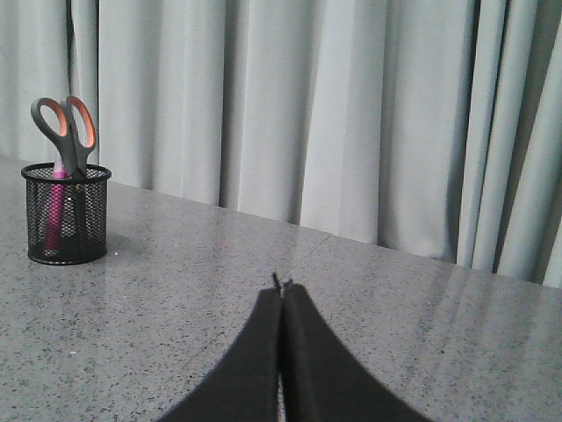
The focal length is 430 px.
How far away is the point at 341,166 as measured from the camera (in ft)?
2.197

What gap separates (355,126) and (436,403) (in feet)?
1.382

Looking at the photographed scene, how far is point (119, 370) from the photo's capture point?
0.314 meters

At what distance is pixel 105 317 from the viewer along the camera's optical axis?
378 millimetres

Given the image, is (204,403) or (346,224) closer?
(204,403)

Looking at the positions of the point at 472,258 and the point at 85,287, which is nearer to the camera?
the point at 85,287

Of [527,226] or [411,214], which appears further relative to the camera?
[411,214]

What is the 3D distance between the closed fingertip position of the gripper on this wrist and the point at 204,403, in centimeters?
5.4

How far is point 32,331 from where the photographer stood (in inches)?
13.66

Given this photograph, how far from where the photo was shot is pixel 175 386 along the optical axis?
306mm

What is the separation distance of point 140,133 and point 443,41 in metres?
0.547

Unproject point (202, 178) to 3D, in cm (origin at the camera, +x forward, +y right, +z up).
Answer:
(77.6, -14.8, 4.3)

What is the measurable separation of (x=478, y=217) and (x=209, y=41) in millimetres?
508

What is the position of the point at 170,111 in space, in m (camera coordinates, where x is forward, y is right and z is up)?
(0.816, -0.215, 0.171)

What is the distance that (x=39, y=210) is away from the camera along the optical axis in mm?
466

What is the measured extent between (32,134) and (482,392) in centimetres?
95.2

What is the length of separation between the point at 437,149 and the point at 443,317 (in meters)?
0.293

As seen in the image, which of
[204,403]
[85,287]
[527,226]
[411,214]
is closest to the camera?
[204,403]

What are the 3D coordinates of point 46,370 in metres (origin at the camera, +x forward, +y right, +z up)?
(0.305, -0.168, -0.118)

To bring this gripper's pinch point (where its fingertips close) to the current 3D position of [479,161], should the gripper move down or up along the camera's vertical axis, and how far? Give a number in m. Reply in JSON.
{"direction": "up", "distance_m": 0.090}

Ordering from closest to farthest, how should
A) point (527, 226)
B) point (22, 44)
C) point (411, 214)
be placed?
point (527, 226), point (411, 214), point (22, 44)

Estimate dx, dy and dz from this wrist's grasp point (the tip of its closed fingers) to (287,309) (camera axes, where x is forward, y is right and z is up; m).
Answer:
(-0.019, 0.000, 0.007)

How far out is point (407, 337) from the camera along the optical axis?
1.333 ft

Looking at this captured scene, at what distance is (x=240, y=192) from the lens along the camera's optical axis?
0.759m

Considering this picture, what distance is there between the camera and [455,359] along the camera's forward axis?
14.96 inches

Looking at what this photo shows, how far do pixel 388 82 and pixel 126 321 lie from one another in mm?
502

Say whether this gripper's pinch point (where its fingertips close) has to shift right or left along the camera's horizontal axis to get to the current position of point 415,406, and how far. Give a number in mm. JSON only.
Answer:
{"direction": "right", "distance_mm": 94}
